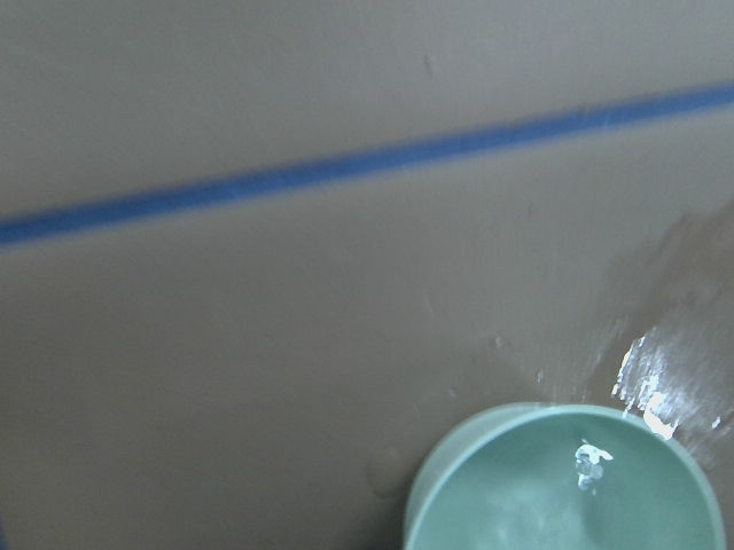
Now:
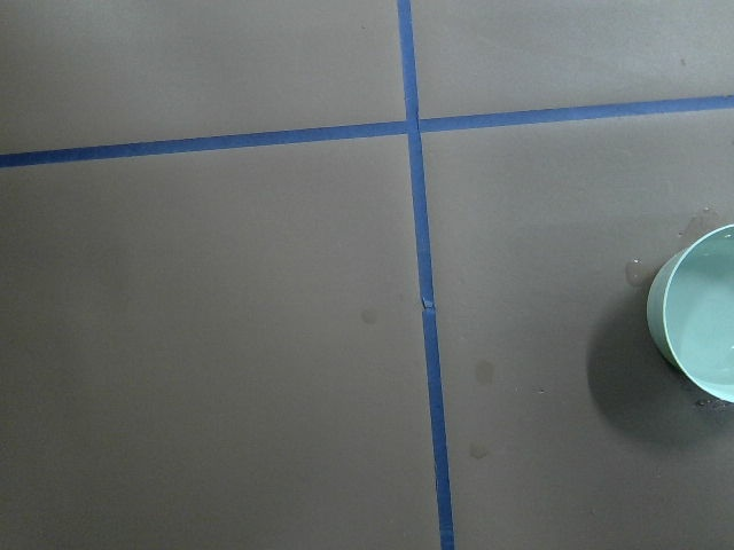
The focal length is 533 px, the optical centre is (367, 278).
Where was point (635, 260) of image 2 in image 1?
[382, 451]
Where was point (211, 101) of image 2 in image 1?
out of view
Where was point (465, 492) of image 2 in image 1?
out of view
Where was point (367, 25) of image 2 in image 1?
out of view
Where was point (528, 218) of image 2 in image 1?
[168, 405]
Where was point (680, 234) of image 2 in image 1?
[455, 389]
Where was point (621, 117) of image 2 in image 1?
[324, 188]
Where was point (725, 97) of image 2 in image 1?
[511, 130]
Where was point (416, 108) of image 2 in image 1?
out of view
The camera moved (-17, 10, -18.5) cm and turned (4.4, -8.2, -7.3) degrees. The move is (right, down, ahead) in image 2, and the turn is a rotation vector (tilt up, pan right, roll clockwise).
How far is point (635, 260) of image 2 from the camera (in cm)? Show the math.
Same point in image 1: (382, 451)
Lens distortion: small
Without the rotation = (382, 451) rotated by (-4.4, 8.2, 7.3) degrees = (435, 505)
Disparity in y = 505 - 260 = 245 px
Pixels from centre = 505 - 278 = 227 px
Depth = (focal length · move down - pixels from centre · move ahead) / disparity = (533 · 10 - 227 · (-18.5)) / 245 = (5330 - (-4199.5)) / 245 = 9529.5 / 245 = 38.9 cm
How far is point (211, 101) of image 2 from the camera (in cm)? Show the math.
Same point in image 1: out of view, so can't triangulate
Depth ≈ 39.8 cm
